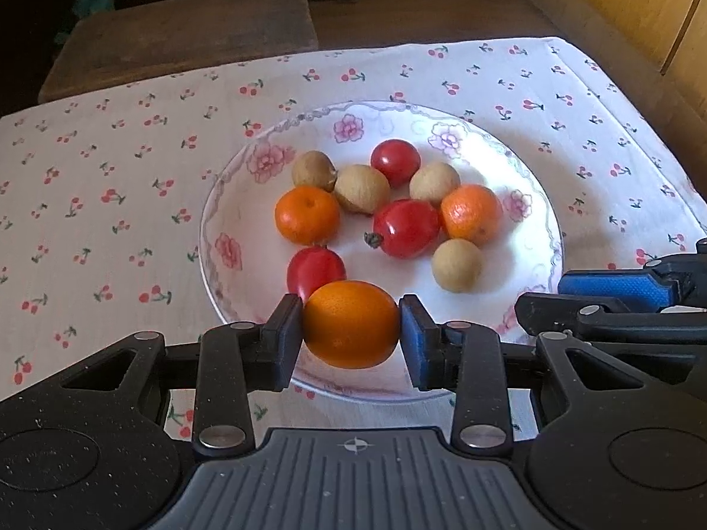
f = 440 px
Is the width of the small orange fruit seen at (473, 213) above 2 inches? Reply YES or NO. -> NO
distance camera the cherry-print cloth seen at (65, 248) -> Estimated at 9.1 inches.
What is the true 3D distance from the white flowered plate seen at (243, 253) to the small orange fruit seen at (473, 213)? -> It comes to 4.6 inches.
